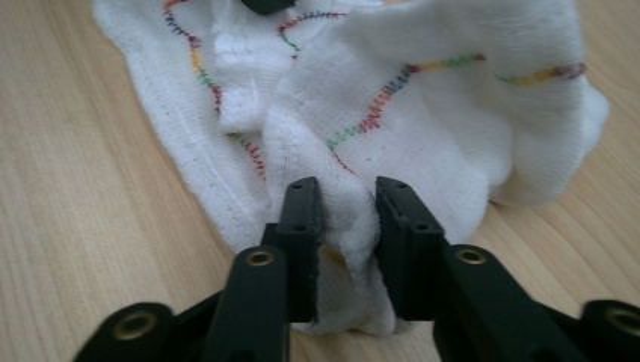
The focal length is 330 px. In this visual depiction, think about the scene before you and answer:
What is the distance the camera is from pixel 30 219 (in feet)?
0.344

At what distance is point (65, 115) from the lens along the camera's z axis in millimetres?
121

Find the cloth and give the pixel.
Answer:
(453, 113)

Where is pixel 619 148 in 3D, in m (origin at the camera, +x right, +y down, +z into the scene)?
(0.164, -0.018, 0.179)

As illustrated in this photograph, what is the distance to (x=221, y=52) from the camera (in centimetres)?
12.2

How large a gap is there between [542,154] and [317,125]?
7.0 centimetres

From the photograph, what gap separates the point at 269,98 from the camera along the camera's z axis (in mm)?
116

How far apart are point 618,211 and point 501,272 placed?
0.489 feet

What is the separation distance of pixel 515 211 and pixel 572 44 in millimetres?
85

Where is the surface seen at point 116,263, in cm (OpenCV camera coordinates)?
(-6.5, 2.7, 10.5)

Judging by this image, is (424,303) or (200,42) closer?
(424,303)

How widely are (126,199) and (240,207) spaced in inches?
1.74

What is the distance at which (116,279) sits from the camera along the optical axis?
103 millimetres

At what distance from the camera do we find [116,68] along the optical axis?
13.3 cm

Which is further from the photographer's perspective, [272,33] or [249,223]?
[272,33]

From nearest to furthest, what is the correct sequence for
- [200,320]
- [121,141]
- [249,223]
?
[200,320] < [249,223] < [121,141]

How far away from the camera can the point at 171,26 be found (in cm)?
14.6

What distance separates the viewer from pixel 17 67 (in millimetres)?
124
